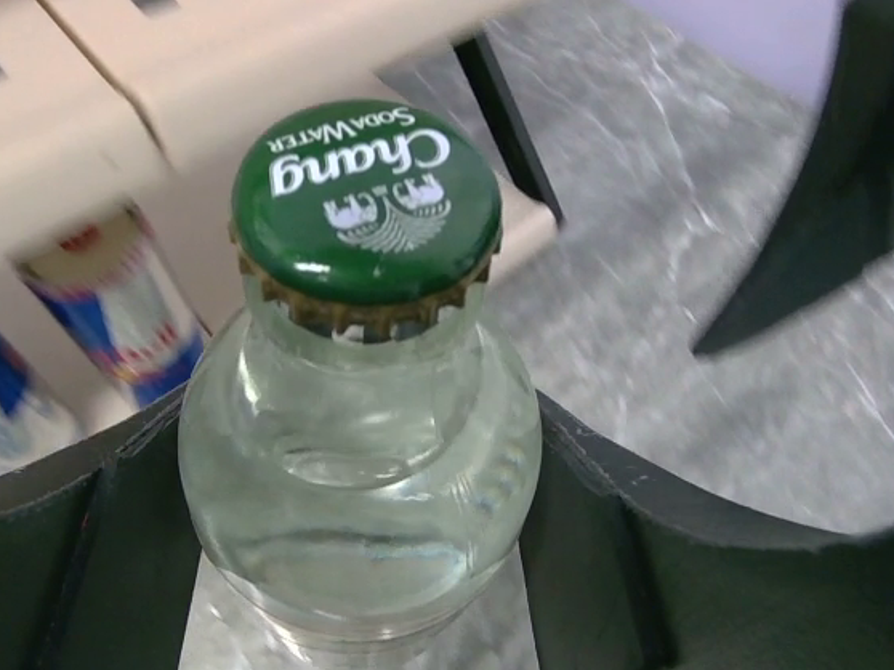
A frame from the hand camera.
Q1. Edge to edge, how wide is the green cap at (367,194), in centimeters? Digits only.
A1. 2.6

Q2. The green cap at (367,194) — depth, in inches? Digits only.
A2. 2.3

